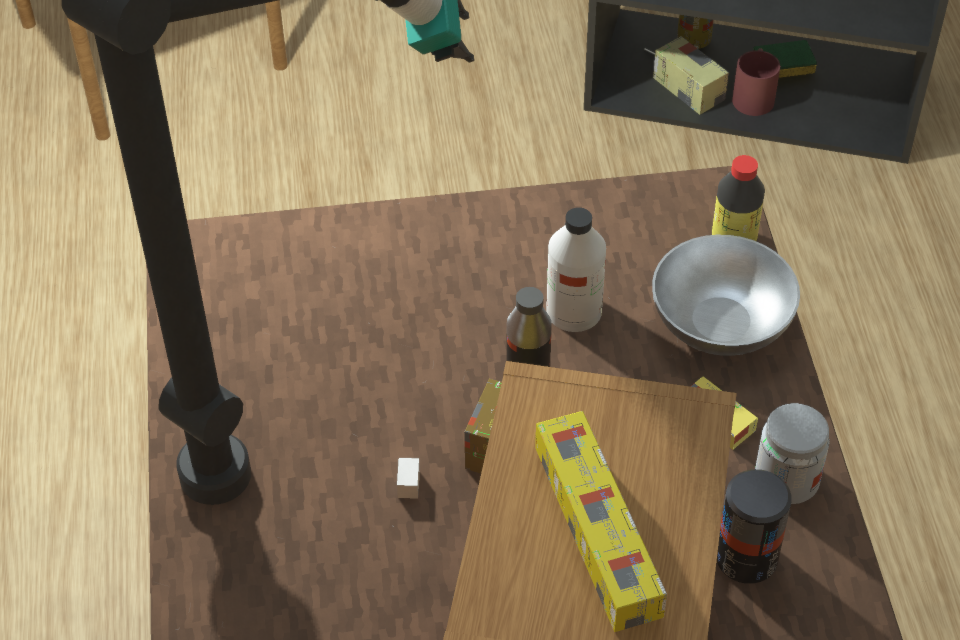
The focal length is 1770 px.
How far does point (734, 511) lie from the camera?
1.78 metres

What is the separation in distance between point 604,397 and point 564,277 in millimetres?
411

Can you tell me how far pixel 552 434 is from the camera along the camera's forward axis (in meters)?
1.55

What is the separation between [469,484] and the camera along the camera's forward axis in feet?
6.39

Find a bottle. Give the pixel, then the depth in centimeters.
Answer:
[739, 200], 208.5 centimeters

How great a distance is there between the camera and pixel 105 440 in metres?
2.92

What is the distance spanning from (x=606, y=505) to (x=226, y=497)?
1.872ft

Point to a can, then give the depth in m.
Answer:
[753,525], 1.776 m

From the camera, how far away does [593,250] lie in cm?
200.0

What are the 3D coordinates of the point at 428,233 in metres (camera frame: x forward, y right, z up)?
(2.191, -0.064, 0.107)

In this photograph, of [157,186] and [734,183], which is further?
[734,183]

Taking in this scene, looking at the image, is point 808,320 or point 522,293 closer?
point 522,293

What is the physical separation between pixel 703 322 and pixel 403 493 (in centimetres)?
42.5

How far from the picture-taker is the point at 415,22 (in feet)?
6.04

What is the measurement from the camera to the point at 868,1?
10.460ft

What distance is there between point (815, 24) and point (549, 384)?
1.71m

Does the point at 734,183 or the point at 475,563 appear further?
the point at 734,183

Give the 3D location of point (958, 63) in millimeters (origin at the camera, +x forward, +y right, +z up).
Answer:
(3503, 947, 507)

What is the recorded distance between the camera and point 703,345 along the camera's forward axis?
6.587 feet
